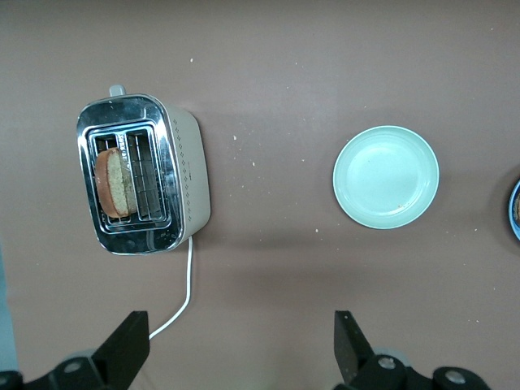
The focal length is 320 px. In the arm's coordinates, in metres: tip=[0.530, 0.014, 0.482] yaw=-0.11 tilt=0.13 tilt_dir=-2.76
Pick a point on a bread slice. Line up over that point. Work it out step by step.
Bread slice: at (114, 186)
Where the gripper would land: (285, 193)
Error right in the picture ≈ -0.235 m
Error up in the picture ≈ 0.039 m
Picture right, in the arm's axes = (cos(yaw), sin(yaw)) = (cos(-0.11), sin(-0.11)) = (0.994, -0.110)
Picture up, in the arm's axes = (-sin(yaw), cos(yaw)) = (0.110, 0.994)
Move = error right × picture right + error up × picture up = -0.235 × (0.994, -0.110) + 0.039 × (0.110, 0.994) = (-0.229, 0.065) m
Target = tip + move = (0.530, 0.014) + (-0.229, 0.065) = (0.301, 0.079) m
Distance to move = √((-0.229)² + 0.065²) = 0.238 m
Lined up before moving (within 0.02 m)? 0.238 ≥ 0.02, so no
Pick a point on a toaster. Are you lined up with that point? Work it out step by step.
Toaster: at (158, 140)
Where the gripper would land: (285, 193)
Error right in the picture ≈ -0.182 m
Error up in the picture ≈ 0.105 m
Picture right, in the arm's axes = (cos(yaw), sin(yaw)) = (cos(-0.11), sin(-0.11)) = (0.994, -0.110)
Picture up, in the arm's axes = (-sin(yaw), cos(yaw)) = (0.110, 0.994)
Move = error right × picture right + error up × picture up = -0.182 × (0.994, -0.110) + 0.105 × (0.110, 0.994) = (-0.169, 0.124) m
Target = tip + move = (0.530, 0.014) + (-0.169, 0.124) = (0.361, 0.138) m
Distance to move = √((-0.169)² + 0.124²) = 0.210 m
Lined up (within 0.02 m)? 0.210 ≥ 0.02, so no
